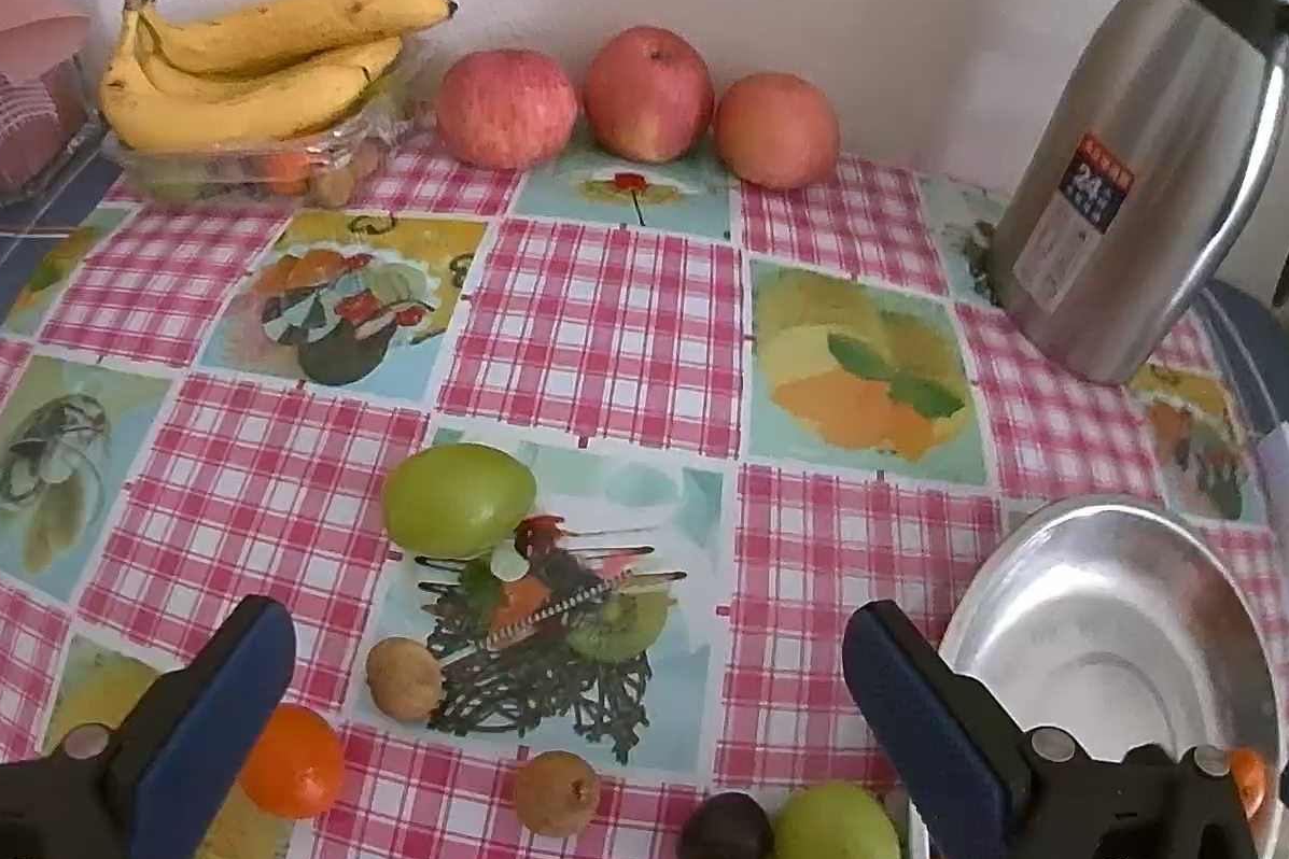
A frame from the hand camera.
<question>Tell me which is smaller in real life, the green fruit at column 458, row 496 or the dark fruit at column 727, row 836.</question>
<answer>the dark fruit</answer>
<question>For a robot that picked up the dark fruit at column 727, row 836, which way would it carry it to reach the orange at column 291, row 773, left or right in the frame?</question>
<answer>left</answer>
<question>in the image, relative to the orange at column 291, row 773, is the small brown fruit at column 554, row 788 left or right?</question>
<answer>right</answer>
